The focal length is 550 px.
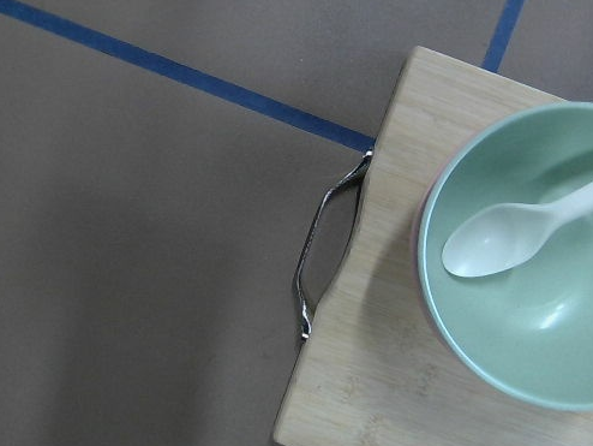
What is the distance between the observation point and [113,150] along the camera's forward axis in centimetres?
32.0

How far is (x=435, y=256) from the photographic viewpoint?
0.929 ft

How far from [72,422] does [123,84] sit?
0.20 m

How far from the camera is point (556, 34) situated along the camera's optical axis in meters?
0.33

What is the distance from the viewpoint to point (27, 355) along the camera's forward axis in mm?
317

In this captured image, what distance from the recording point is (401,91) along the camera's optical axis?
1.027ft

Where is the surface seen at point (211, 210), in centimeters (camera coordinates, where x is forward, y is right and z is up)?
(32.1, -4.9, 0.7)

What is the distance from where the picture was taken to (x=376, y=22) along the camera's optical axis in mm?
325

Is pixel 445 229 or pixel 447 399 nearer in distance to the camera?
pixel 445 229

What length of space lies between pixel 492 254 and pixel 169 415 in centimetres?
20.2

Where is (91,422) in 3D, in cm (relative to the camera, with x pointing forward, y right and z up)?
(31.8, -11.9, -11.6)

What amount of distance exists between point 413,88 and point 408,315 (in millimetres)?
128

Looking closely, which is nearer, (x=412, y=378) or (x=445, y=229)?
(x=445, y=229)

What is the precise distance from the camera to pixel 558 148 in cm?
27.5

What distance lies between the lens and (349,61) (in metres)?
0.32

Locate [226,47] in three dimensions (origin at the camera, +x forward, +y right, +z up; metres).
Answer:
(0.322, -0.040, 0.101)

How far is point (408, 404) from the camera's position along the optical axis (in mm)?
315

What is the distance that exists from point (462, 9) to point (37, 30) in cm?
24.5

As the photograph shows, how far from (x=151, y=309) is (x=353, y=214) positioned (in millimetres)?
129

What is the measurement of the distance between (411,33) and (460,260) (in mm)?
136
